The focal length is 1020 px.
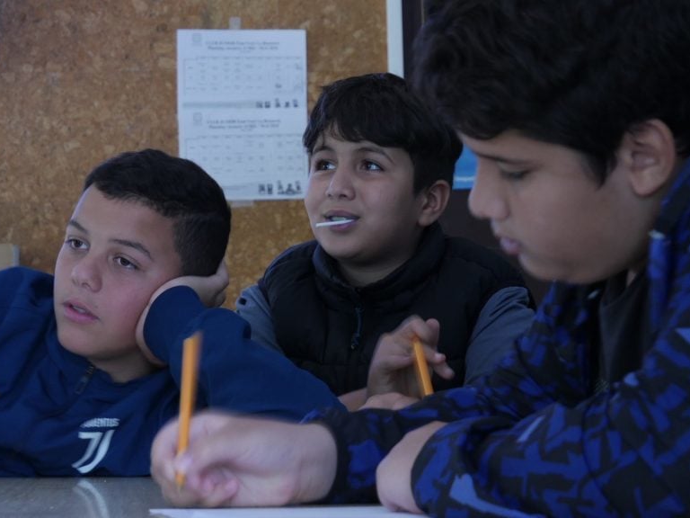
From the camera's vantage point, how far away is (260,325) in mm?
1624

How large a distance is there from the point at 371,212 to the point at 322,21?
139 centimetres

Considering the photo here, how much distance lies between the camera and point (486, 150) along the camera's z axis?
2.55 feet

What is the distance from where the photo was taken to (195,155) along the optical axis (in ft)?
9.31

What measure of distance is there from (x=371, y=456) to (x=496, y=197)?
233 mm

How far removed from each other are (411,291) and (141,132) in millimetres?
1449

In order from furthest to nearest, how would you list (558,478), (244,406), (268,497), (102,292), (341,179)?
(341,179)
(102,292)
(244,406)
(268,497)
(558,478)

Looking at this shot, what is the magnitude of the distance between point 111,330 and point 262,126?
1596 millimetres

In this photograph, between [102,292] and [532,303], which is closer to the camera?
[102,292]

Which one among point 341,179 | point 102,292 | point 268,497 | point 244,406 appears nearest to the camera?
point 268,497

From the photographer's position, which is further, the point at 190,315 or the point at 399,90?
the point at 399,90

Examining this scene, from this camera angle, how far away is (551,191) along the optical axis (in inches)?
29.9

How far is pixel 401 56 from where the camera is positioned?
2.91 meters

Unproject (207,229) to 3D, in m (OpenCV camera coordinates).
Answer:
(-0.21, -0.04, 1.54)

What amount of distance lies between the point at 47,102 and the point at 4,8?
276 mm

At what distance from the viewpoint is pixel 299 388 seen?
117cm

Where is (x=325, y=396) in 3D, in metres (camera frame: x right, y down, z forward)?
(-0.02, 0.16, 1.18)

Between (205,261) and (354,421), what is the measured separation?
716 mm

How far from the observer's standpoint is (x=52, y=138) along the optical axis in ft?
9.14

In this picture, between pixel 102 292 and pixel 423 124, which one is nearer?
pixel 102 292

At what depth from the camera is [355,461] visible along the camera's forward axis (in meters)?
0.82

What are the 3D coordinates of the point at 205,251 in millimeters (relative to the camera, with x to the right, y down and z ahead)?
(-210, -12, 1526)

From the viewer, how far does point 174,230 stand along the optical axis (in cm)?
148
